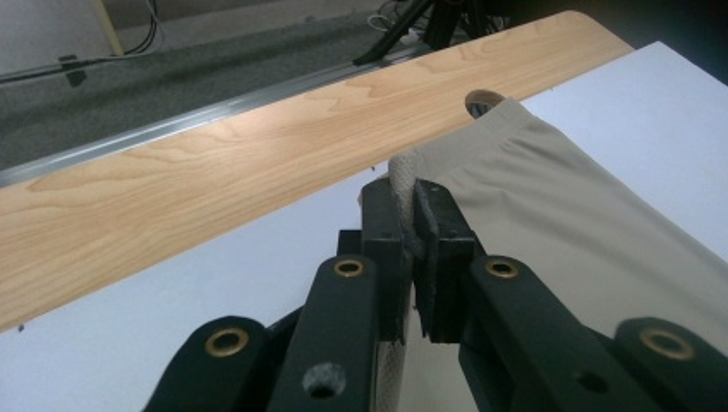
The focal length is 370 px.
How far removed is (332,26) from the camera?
1.51 meters

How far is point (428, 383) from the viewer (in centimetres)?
18.0

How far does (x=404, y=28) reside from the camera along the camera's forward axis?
1374mm

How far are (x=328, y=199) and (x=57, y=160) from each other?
1112mm

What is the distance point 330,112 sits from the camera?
304mm

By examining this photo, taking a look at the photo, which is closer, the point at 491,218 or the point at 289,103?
the point at 491,218

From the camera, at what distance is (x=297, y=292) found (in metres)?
0.20

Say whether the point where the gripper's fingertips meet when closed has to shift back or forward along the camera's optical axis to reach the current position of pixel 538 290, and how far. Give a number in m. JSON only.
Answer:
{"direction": "back", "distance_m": 0.045}

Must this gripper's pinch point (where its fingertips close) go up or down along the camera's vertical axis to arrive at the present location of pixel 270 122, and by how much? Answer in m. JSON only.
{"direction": "up", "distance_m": 0.067}

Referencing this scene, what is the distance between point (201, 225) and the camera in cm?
23.3

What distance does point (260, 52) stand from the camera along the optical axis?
1362 mm

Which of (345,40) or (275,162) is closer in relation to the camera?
(275,162)

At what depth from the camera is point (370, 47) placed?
1.48 meters

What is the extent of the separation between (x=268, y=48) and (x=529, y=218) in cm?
136.0

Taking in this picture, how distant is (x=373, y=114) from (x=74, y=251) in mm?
225

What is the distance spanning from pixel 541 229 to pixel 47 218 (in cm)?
30.6

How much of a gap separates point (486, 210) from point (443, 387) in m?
0.11

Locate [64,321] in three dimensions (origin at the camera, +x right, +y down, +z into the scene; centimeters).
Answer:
(-14.1, 5.5, 17.4)

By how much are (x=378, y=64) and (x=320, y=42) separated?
25.6 centimetres

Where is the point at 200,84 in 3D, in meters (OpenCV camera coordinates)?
(-0.545, -0.404, 1.233)

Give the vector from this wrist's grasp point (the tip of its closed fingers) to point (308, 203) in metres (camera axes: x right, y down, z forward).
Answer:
(-0.044, -0.004, 0.119)

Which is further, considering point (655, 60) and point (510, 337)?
point (655, 60)

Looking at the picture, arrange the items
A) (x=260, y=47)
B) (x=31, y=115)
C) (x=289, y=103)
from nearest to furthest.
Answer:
(x=289, y=103), (x=31, y=115), (x=260, y=47)

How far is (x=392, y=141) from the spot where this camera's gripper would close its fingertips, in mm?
194

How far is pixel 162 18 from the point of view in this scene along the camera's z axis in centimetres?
136.7

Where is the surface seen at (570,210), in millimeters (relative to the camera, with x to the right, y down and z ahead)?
(143, 3, 256)

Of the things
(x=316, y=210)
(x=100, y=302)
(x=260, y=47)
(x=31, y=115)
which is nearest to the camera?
(x=100, y=302)
